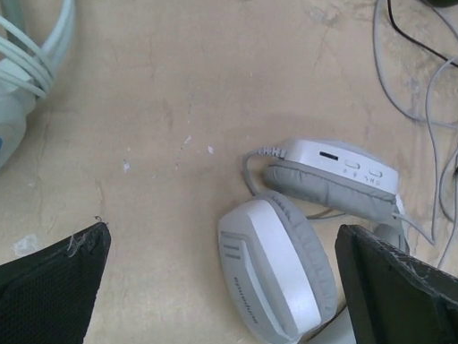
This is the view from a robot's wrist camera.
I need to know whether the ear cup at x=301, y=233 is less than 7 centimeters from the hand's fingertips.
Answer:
No
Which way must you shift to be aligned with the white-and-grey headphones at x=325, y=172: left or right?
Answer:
Right
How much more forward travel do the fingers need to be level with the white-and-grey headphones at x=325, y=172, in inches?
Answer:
4.2 inches
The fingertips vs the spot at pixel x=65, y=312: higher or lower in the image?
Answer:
Higher
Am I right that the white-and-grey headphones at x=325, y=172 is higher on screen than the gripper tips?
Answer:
Yes
